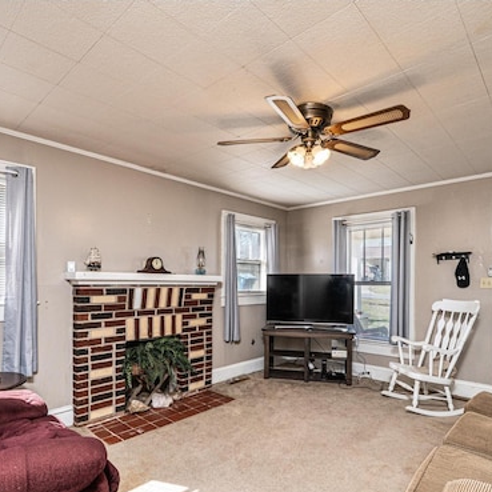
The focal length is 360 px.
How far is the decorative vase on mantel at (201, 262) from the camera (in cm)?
430.1
